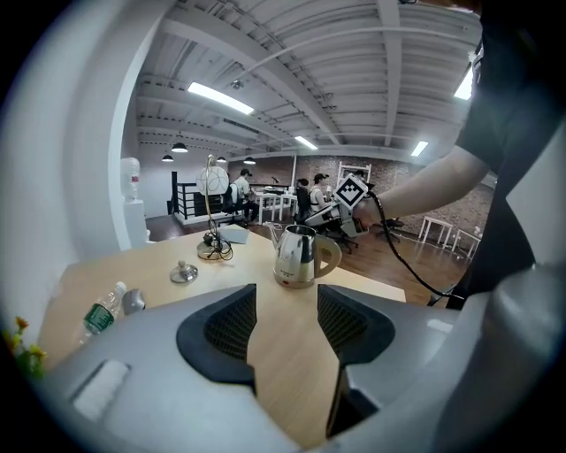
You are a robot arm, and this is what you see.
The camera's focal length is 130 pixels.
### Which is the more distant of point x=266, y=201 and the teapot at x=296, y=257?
point x=266, y=201

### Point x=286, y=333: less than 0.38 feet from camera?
Nope

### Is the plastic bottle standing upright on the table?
No, it's tilted over.

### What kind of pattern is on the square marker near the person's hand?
It has a blocky black-and-white pattern.

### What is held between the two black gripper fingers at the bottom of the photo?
Nothing, they're empty.

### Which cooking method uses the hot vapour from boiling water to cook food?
Steaming.

